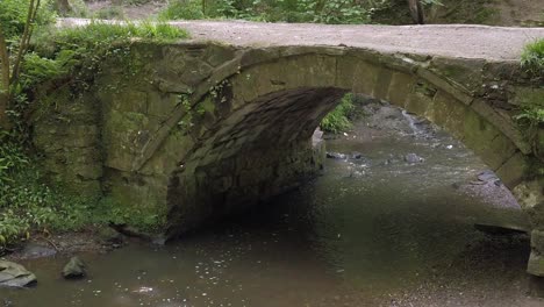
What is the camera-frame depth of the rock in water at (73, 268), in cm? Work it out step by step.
Opposite edges: (61, 271), (85, 271)
Actual span across the line of sight ~ 27.6 cm
Span in pixels = 85 - 61 = 24 px
Focal length ~ 660 px
Depth = focal length * actual span / span in pixels = 660 * 27.6 / 24 = 759.0 cm
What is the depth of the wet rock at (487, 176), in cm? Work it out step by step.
Opposite edges: (476, 179), (495, 175)
Actual span across the line of sight ~ 34.1 cm
Span in pixels = sqrt((495 - 476)**2 + (179 - 175)**2) = 19 px
Depth = focal length * actual span / span in pixels = 660 * 34.1 / 19 = 1184.5 cm
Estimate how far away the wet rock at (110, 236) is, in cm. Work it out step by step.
Opposite edges: (99, 228), (121, 244)
Actual span across the line of sight ~ 33.9 cm
Span in pixels = sqrt((121 - 99)**2 + (244 - 228)**2) = 27 px
Depth = focal length * actual span / span in pixels = 660 * 33.9 / 27 = 828.7 cm
